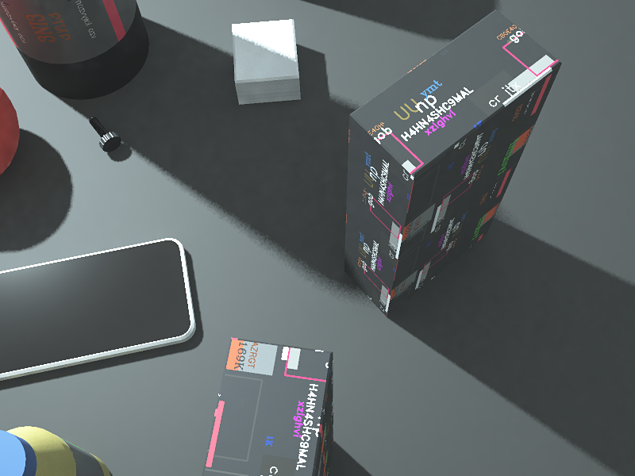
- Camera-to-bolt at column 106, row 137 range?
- about 0.493 m
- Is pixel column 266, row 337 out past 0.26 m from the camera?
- yes
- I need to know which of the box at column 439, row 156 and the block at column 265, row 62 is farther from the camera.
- the block
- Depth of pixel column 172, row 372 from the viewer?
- about 0.439 m
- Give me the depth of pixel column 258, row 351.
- about 0.259 m
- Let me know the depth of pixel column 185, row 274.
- about 0.457 m
